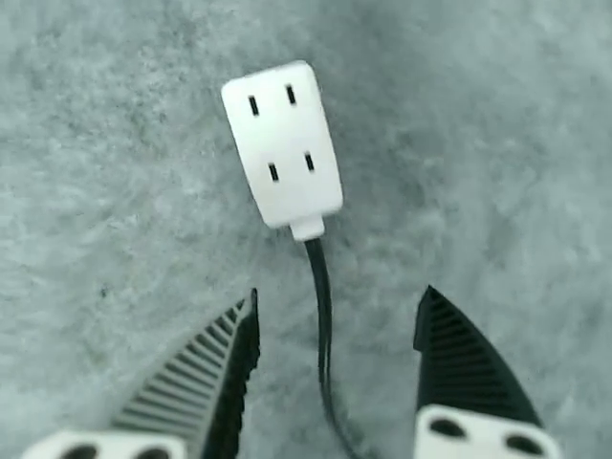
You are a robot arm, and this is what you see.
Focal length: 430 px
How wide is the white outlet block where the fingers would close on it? Roughly 3 centimeters.
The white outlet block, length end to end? Roughly 5 centimeters.
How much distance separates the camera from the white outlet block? Roughly 12 centimeters.
